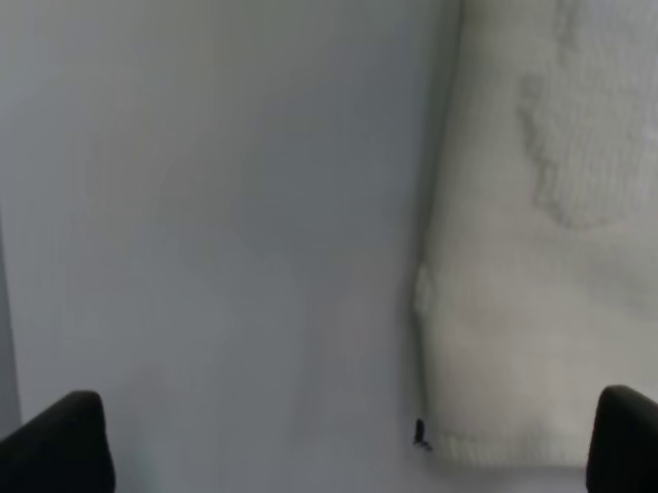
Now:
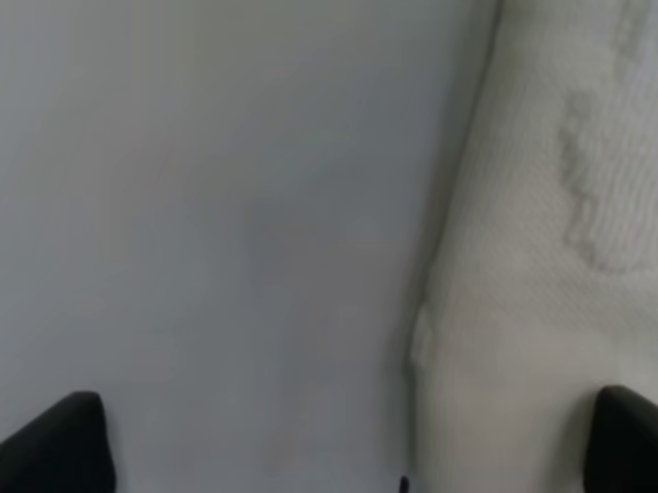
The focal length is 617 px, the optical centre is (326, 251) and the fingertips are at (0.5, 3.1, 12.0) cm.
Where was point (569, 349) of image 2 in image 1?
[549, 299]
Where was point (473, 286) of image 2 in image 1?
[462, 245]
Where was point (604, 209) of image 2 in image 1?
[563, 173]
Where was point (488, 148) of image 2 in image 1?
[465, 125]
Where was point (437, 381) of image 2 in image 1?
[438, 328]
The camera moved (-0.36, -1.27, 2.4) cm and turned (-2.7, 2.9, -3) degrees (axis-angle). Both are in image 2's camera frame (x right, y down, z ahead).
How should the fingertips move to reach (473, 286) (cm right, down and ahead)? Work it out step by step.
In image 1: (462, 245)
Lens distortion: small
Corrected for the turn = (462, 245) rotated by (2.7, -2.9, 3) degrees = (431, 222)
Shift in y = 222 - 286 = -64 px
Pixels from centre = 222 - 251 = -29 px
Depth = (focal length · move down - pixels from centre · move ahead) / shift = (617 · (-1.27) - (-29) · 2.4) / (-64) = (-783.59 - (-69.6)) / (-64) = -713.99 / (-64) = 11.2 cm
Right of the camera = (x - centre x) · depth / focal length = (473 - 326) · 11.2 / 617 = 2.7 cm
Down from the camera = (y - centre y) · depth / focal length = (286 - 251) · 11.2 / 617 = 0.6 cm
Offset = (right, down, depth) - fingertips = (2.7, 0.6, 11.2) - (0.5, 3.1, 12.0) = (2.2, -2.5, -0.8) cm
Would the fingertips close on that exact spot? no
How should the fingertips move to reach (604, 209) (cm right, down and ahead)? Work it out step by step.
In image 1: (563, 173)
Lens distortion: small
Corrected for the turn = (563, 173) rotated by (2.7, -2.9, 3) degrees = (534, 157)
Shift in x = 534 - 604 = -70 px
Pixels from centre = 534 - 326 = 208 px
Depth = (focal length · move right - pixels from centre · move ahead) / shift = (617 · (-0.36) - 208 · 2.4) / (-70) = (-222.12 - 499.2) / (-70) = -721.32 / (-70) = 10.3 cm
Right of the camera = (x - centre x) · depth / focal length = (604 - 326) · 10.3 / 617 = 4.6 cm
Down from the camera = (y - centre y) · depth / focal length = (209 - 251) · 10.3 / 617 = -0.7 cm
Offset = (right, down, depth) - fingertips = (4.6, -0.7, 10.3) - (0.5, 3.1, 12.0) = (4.1, -3.8, -1.7) cm
Would the fingertips close on that exact spot? no
